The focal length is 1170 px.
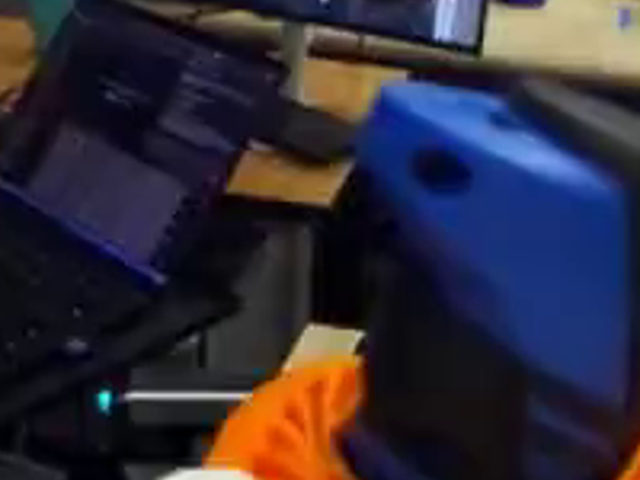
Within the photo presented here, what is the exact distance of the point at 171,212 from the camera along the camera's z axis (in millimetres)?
1015

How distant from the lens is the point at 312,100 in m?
1.801

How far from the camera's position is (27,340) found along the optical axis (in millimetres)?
930

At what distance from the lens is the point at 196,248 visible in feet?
3.327

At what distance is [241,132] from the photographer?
100.0 centimetres

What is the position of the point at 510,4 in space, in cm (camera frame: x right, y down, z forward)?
(42.6, -52.4, 259.2)

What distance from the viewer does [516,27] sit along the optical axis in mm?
2377

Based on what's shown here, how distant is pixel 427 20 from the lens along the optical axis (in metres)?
1.576

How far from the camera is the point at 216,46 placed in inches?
41.47

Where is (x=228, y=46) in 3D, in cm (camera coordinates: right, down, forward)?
(-7.6, -16.8, 104.4)

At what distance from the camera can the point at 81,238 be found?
3.508 ft

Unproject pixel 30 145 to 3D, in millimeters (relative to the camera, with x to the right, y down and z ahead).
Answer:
(-267, -88, 1147)
